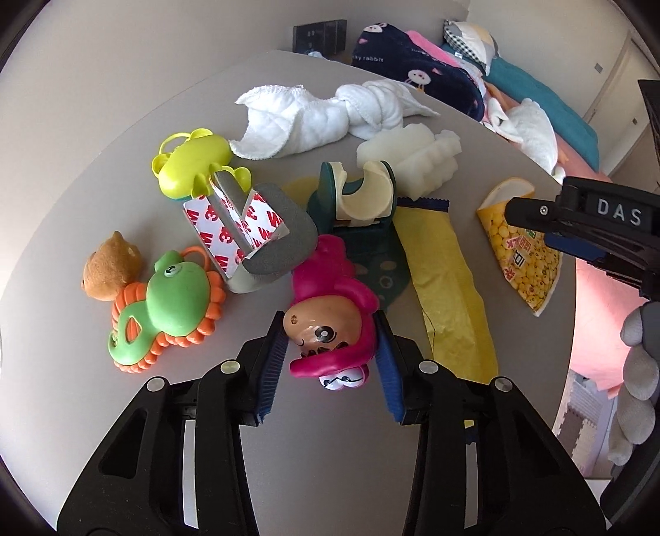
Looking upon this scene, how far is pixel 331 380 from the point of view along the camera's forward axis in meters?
0.097

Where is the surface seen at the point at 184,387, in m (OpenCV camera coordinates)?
(-0.051, 0.043, 0.070)

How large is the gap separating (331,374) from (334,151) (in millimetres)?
160

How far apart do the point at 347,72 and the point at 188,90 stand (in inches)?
8.28

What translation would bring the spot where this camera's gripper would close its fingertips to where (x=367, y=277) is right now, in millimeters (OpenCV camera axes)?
(21, -26, 12)

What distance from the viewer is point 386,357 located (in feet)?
0.284

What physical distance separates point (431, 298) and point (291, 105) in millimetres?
152

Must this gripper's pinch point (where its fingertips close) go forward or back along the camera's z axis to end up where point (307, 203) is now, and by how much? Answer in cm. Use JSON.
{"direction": "forward", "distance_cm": 3.0}

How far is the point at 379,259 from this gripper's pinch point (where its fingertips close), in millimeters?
50

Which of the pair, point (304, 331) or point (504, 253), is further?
point (504, 253)

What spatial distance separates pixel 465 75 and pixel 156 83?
549mm

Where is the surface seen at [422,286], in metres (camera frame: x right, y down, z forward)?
(0.049, 0.013, 0.131)

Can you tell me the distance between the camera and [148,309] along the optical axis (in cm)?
9.5

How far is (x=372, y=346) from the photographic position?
0.094 m

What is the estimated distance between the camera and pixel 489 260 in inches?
6.24

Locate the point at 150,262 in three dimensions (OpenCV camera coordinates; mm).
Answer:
(-114, 0, 131)

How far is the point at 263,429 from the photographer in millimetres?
101

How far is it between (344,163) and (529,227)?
0.136m

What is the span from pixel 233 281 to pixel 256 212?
34mm

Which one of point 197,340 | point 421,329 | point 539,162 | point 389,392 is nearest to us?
point 389,392

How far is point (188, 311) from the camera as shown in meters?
0.100

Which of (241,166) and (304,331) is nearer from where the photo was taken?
(304,331)

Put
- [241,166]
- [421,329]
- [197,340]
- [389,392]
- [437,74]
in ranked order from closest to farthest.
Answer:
[389,392] < [197,340] < [421,329] < [241,166] < [437,74]

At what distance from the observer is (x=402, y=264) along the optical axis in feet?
0.487

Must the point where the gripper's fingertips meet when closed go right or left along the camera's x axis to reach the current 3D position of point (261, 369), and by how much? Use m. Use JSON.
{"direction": "left", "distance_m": 0.023}

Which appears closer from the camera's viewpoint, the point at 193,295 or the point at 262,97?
the point at 193,295

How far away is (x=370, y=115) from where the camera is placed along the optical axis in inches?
6.55
